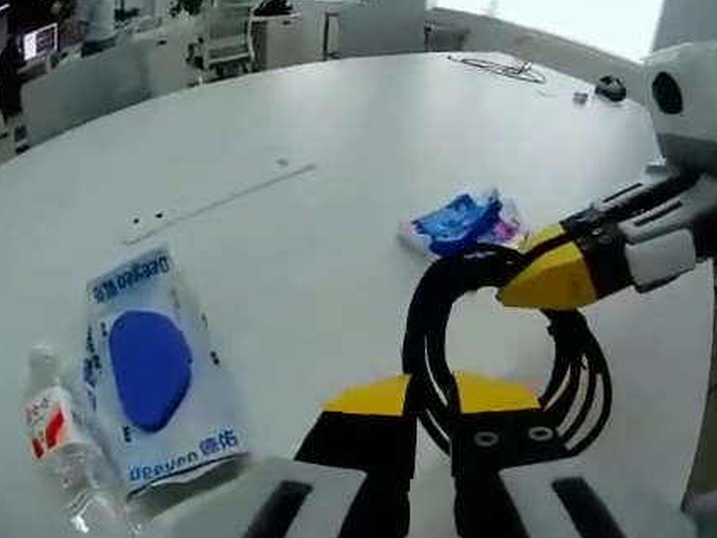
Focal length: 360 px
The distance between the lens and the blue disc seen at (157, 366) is 9.6 inches.
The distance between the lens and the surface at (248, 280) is 13.1 inches.
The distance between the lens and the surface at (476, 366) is 10.5 inches.
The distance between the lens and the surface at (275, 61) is 112.8 inches.
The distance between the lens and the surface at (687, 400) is 8.2 inches.
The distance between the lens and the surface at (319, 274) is 13.4 inches.
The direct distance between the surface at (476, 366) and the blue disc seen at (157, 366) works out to 10.0 inches.
